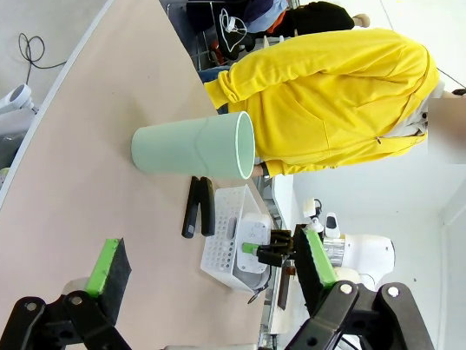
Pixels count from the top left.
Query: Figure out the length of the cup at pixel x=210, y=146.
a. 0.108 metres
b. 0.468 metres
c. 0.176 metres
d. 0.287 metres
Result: c
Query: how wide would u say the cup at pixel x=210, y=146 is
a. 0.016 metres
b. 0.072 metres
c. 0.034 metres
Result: b
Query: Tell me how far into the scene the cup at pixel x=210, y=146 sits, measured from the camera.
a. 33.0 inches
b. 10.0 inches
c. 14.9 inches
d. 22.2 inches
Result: c
